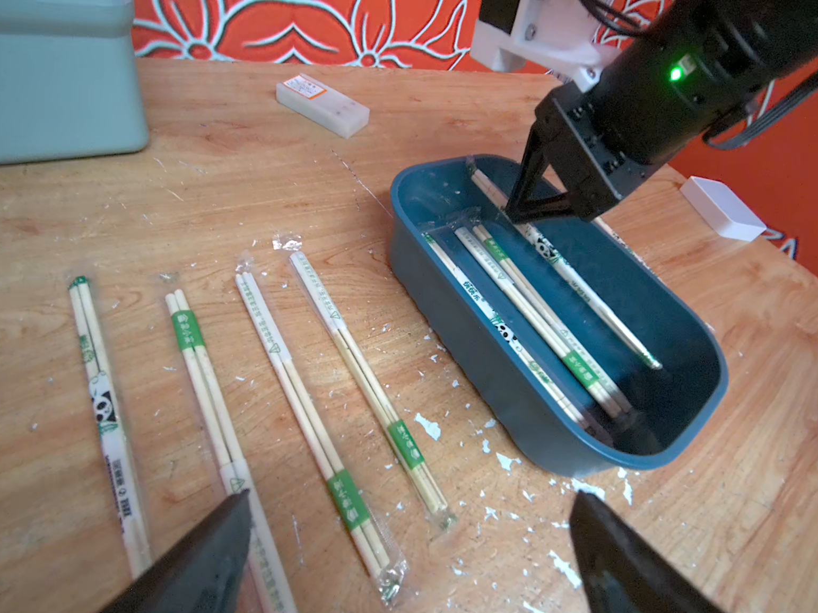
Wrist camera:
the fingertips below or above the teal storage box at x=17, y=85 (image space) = Below
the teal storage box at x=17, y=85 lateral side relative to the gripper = Left
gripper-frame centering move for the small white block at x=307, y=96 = Left 109 mm, up 106 mm
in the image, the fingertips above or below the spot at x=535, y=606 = Above
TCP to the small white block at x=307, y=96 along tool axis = 392 mm
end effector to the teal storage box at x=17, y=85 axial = 204 mm
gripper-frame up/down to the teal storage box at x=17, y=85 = Up 105 mm
